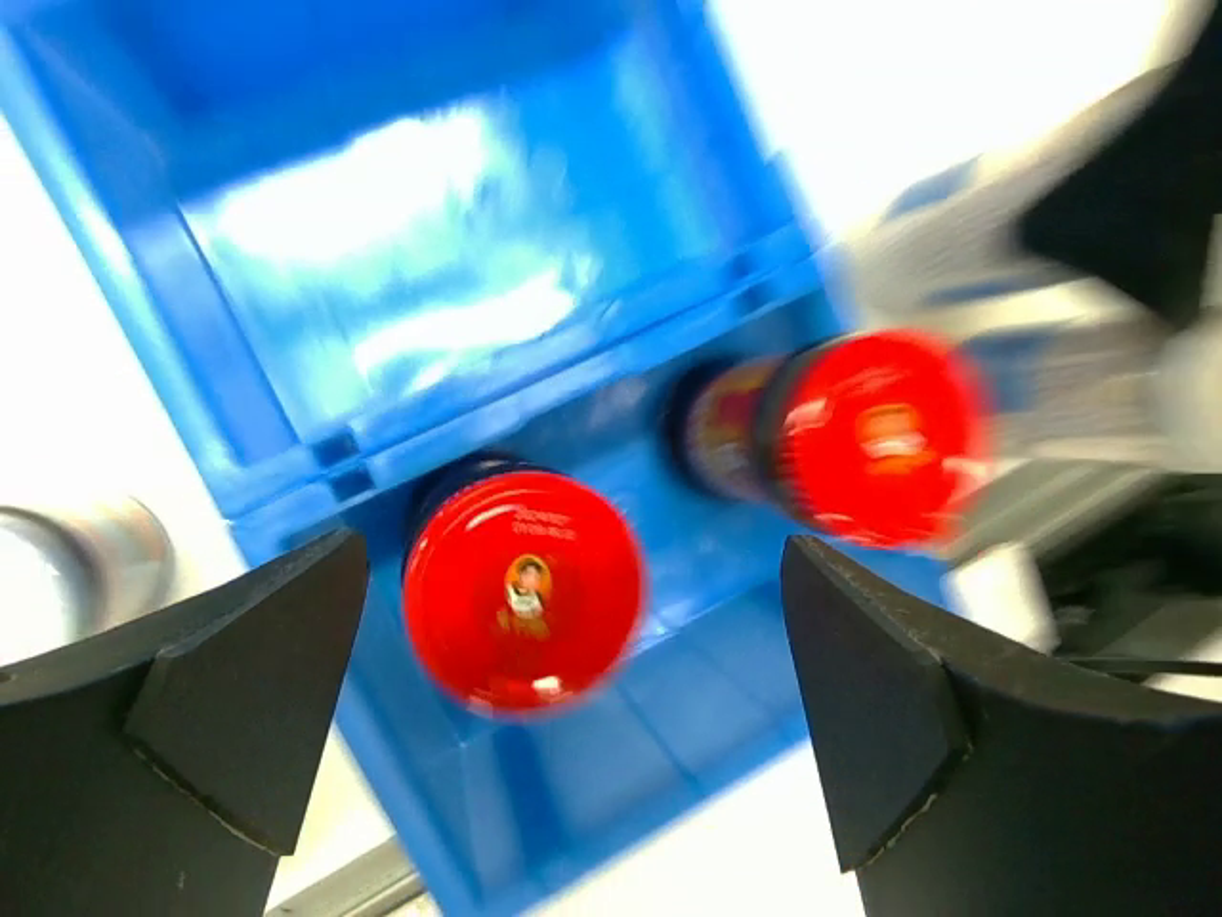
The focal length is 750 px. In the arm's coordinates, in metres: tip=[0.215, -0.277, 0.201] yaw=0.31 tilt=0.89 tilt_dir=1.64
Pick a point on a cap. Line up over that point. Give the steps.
Cap: pixel (524, 577)
Going straight down, the gripper lands at: (522, 522)
Offset right in the image: about 0.000 m
Offset up in the image: about -0.015 m
Image right, in the arm's axes = (cos(yaw), sin(yaw)) = (cos(0.31), sin(0.31)) = (0.952, 0.305)
Image up, in the arm's axes = (-sin(yaw), cos(yaw)) = (-0.305, 0.952)
Move = offset right * image right + offset up * image up = 0.000 * (0.952, 0.305) + (-0.015) * (-0.305, 0.952) = (0.005, -0.014) m
New position = tip + move = (0.215, -0.277) + (0.005, -0.014) = (0.220, -0.291) m
Distance to move = sqrt(0.005^2 + (-0.014)^2) = 0.015 m
Lined up to begin with (within 0.02 m)? 0.015 < 0.02, so yes
